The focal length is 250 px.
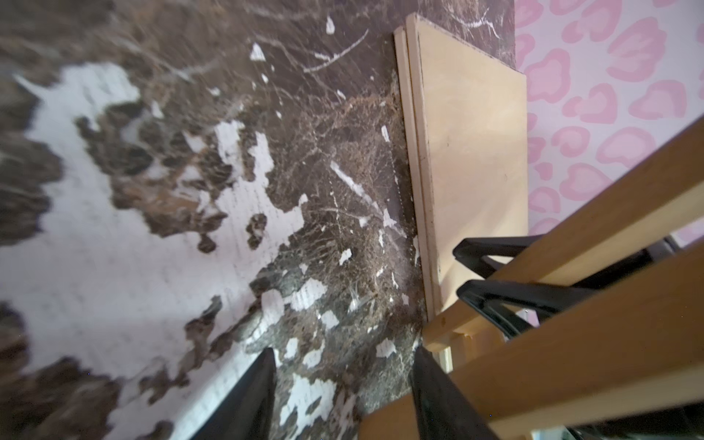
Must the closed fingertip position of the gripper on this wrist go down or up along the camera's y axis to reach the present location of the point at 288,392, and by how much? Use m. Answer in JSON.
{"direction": "down", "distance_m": 0.030}

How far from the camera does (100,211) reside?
7.3cm

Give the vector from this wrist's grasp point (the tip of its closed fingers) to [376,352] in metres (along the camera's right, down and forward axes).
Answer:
(0.023, 0.038, 0.078)

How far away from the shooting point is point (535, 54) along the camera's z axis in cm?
49.9

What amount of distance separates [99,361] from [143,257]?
0.098 ft

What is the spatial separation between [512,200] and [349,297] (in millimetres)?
381

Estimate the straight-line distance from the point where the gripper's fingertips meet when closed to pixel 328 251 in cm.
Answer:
5.5

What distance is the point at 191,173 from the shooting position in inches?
3.51

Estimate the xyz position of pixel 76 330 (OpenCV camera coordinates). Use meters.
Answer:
(-0.076, 0.030, 0.070)

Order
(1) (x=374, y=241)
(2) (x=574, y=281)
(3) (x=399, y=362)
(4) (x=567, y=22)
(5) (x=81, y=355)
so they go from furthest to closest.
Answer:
1. (4) (x=567, y=22)
2. (3) (x=399, y=362)
3. (1) (x=374, y=241)
4. (2) (x=574, y=281)
5. (5) (x=81, y=355)

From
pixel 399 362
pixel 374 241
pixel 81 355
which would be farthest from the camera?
pixel 399 362

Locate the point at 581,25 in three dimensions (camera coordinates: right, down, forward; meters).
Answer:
(0.431, -0.329, 0.445)

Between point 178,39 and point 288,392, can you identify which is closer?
point 178,39

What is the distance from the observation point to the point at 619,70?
430mm

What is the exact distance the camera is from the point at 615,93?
440 mm

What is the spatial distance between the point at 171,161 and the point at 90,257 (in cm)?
3.5

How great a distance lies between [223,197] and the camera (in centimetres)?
9.7

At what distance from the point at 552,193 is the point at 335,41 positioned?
0.620 metres

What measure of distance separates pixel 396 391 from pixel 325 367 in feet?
0.296

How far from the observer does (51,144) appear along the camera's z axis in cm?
6.6

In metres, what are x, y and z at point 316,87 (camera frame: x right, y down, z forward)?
(-0.014, -0.065, 0.129)

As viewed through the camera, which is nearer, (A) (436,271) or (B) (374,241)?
(B) (374,241)

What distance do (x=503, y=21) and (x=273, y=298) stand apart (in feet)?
1.752

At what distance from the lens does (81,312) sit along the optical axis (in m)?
0.071

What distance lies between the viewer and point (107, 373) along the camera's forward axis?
0.245 ft

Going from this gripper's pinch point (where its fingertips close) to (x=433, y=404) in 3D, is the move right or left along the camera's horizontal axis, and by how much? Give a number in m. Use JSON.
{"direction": "right", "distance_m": 0.029}
